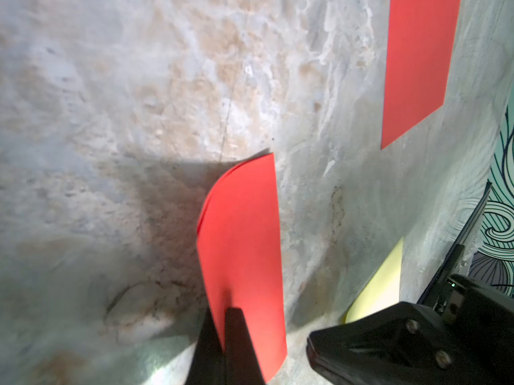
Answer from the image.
Which side of the fingers is the flat red sheet at pixel [416, 60] on, and how far over in inches? Roughly is fine. Number only. Positive means left. -> -5
Vertically, in the tool's frame, how far is it from the tool tip's line to the flat red sheet at pixel [416, 60] in inches? Roughly is fine. Number only. Count up as positive. -> +4
What's the camera's distance to the flat red sheet at pixel [416, 60] in inches? Roughly is fine. Number only. -> 6
